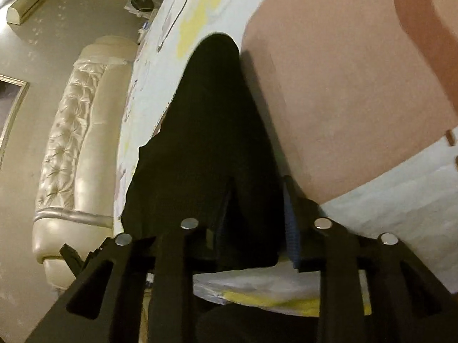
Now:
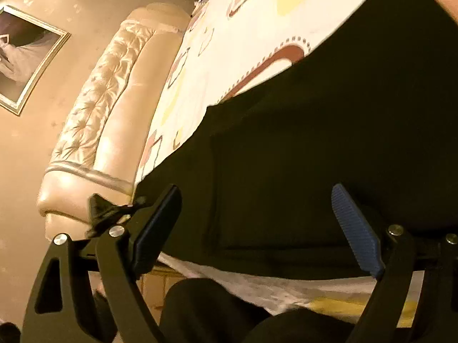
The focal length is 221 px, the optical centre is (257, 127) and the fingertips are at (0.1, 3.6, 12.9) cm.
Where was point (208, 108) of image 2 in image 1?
[140, 149]
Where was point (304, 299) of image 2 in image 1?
[219, 292]
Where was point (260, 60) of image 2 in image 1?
[169, 101]
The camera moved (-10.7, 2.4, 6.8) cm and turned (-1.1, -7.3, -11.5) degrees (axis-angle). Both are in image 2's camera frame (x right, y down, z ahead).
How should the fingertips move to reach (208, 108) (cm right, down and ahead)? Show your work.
Same point in image 1: (140, 149)
Lens distortion: too large to triangulate
Estimated depth ≈ 36.3 cm
Right of the camera = (x − centre x) × depth ÷ focal length = (208 − 257) × 36.3 ÷ 221 = -8.0 cm
Down from the camera = (y − centre y) × depth ÷ focal length = (108 − 127) × 36.3 ÷ 221 = -3.1 cm
Offset = (right, down, depth) − fingertips = (-8.0, -3.1, 36.3) − (0.1, 3.6, 12.9) = (-8.1, -6.7, 23.4) cm
Between the fingers? no
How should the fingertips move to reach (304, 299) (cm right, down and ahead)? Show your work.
Same point in image 1: (219, 292)
Lens distortion: too large to triangulate
Estimated depth ≈ 16.2 cm
Right of the camera ≈ 4.5 cm
Down from the camera ≈ 16.8 cm
Offset = (right, down, depth) − fingertips = (4.5, 16.8, 16.2) − (0.1, 3.6, 12.9) = (4.4, 13.2, 3.3) cm
Between the fingers? no
